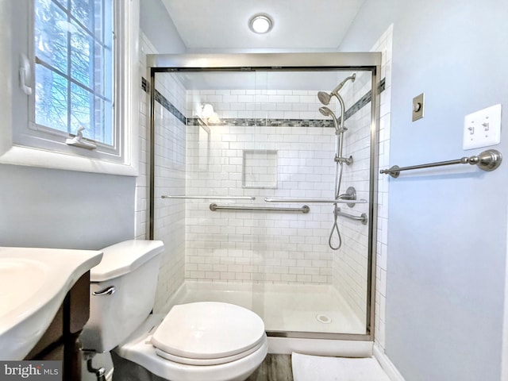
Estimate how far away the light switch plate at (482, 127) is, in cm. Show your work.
Endpoints: (500, 104), (463, 149)
Physical size: about 19.9 cm
Apparent size = sqrt((500 - 463)^2 + (149 - 104)^2) = 58 px
Focal length: about 220 px
Depth = focal length * physical size / apparent size = 220 * 19.9 / 58 = 75.5 cm
